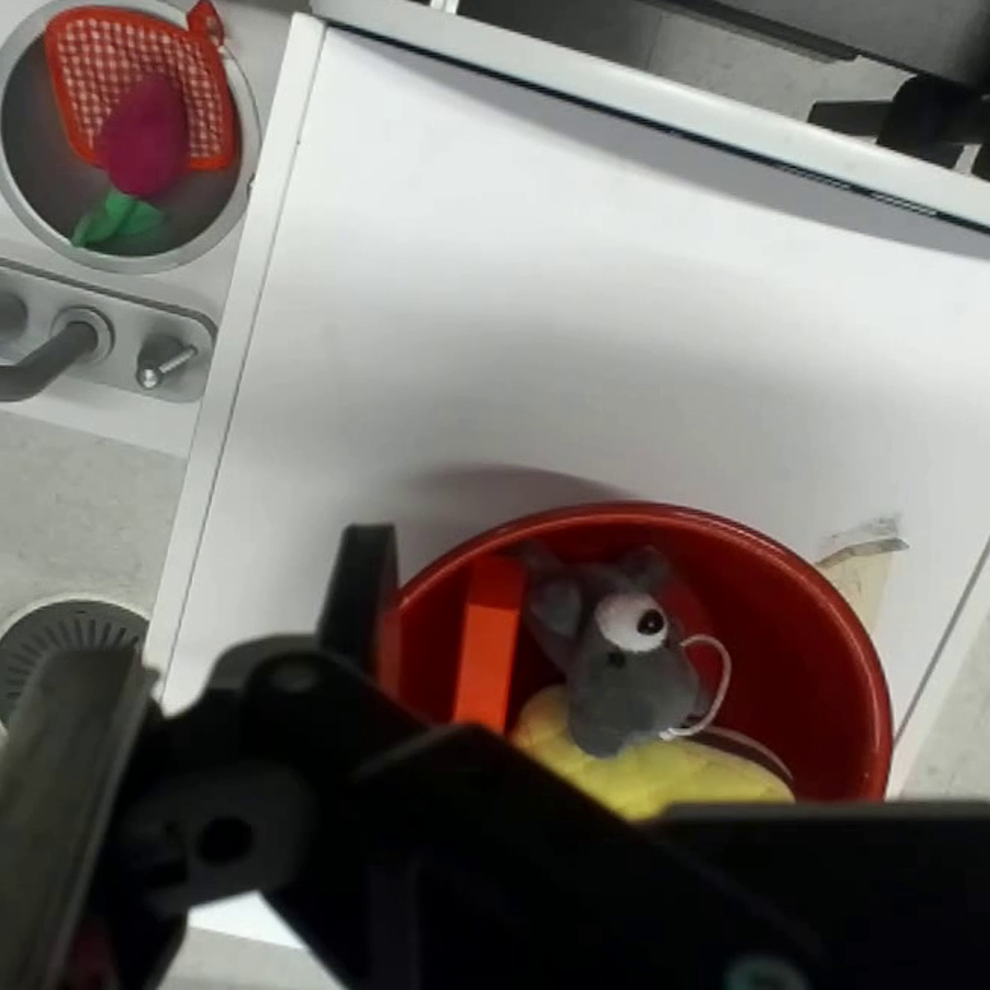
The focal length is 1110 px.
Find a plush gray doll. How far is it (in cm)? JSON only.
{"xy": [603, 628], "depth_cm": 30.5}
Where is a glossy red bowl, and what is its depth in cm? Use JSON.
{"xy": [751, 598], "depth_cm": 33.3}
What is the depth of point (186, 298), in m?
0.70
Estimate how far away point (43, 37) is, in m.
0.65
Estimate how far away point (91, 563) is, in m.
1.23
